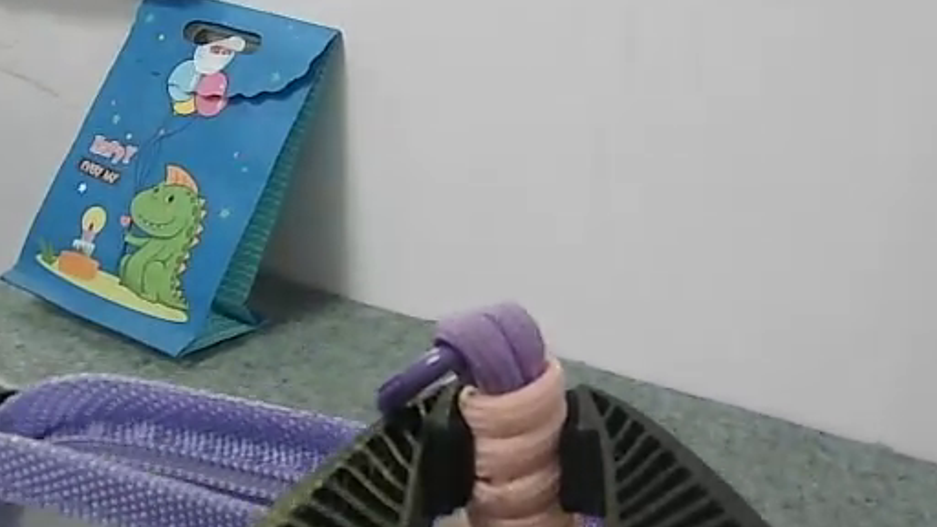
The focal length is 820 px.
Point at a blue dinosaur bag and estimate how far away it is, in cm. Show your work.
Pixel: (150, 227)
Opposite edges: (117, 332), (253, 12)
Size in the image = sqrt((253 - 117)^2 + (332 - 12)^2) = 348 px
True size: about 26.1 cm
Distance = focal length * true size / size in the image = 820 * 26.1 / 348 = 61.5 cm
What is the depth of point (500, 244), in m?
0.624
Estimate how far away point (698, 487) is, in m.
0.097
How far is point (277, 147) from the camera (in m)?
0.603
